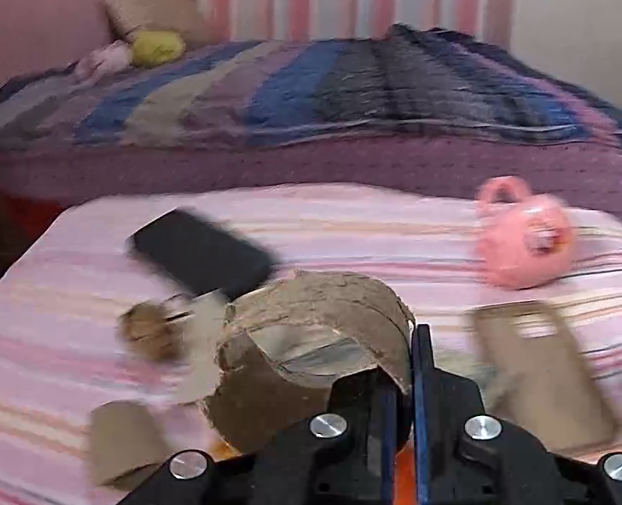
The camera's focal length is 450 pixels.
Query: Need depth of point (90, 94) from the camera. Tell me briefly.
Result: Point (90, 94) has a depth from the camera of 48 inches.
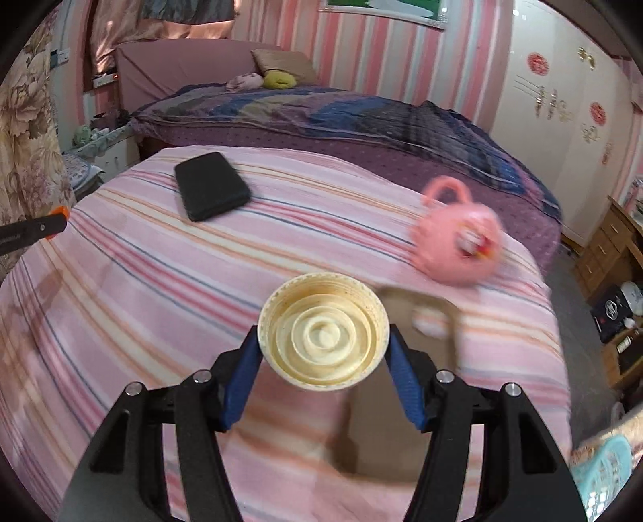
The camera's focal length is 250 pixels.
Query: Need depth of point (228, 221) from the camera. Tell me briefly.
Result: Point (228, 221) has a depth from the camera of 10 inches.
